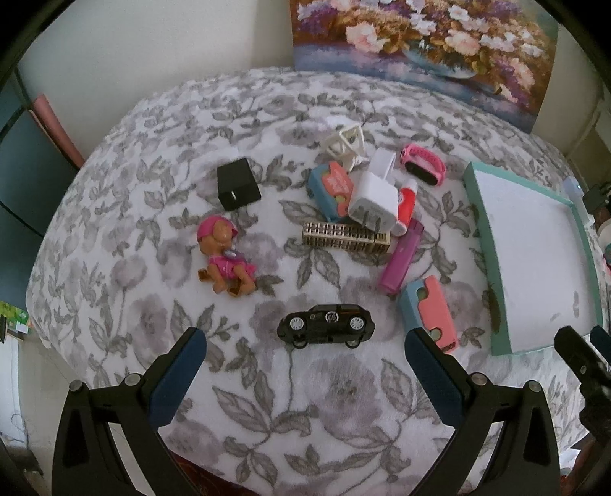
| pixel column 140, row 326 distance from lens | 20.2 centimeters |
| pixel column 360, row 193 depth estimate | 18.3 centimeters |
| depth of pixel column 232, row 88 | 37.9 centimeters |
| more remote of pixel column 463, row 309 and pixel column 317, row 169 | Pixel column 317, row 169 |
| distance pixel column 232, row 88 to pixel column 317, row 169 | 34.7 centimeters |
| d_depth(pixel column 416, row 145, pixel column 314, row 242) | 4.1 centimeters |
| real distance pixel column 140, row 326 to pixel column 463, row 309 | 33.4 centimeters |
